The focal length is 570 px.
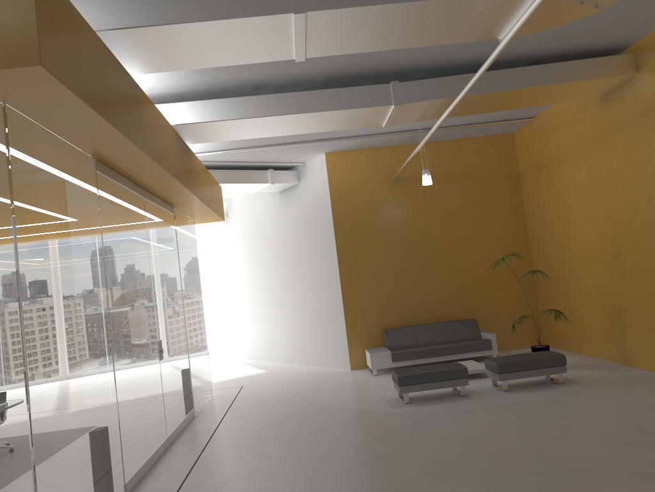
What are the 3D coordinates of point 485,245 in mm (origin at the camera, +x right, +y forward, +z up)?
(3299, 11821, 7)

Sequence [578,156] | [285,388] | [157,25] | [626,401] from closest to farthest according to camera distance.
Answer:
[157,25] < [626,401] < [578,156] < [285,388]

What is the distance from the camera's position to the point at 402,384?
25.9 ft

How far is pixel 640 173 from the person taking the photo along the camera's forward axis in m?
7.83

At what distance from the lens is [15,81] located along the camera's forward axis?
359 cm

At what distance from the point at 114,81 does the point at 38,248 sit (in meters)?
1.62

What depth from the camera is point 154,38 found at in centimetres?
500

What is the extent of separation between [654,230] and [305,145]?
6.11 meters

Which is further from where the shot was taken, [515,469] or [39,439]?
[515,469]

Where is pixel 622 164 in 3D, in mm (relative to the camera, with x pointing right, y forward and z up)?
(4283, 8230, 1174)

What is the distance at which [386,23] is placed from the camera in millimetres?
5253

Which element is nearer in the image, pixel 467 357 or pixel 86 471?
pixel 86 471

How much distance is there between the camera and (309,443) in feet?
21.3

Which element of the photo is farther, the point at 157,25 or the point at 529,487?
the point at 157,25

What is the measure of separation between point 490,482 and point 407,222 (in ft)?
24.6

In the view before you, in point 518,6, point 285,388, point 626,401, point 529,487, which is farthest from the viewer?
point 285,388

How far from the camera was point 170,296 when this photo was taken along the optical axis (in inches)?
321

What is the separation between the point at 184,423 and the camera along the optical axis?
318 inches

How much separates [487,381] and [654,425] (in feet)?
10.6

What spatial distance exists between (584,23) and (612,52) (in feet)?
4.60

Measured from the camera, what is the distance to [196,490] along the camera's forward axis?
5361 millimetres

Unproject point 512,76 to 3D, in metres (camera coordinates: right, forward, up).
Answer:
(2.47, 7.56, 2.25)

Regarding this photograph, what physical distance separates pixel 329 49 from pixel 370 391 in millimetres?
5557
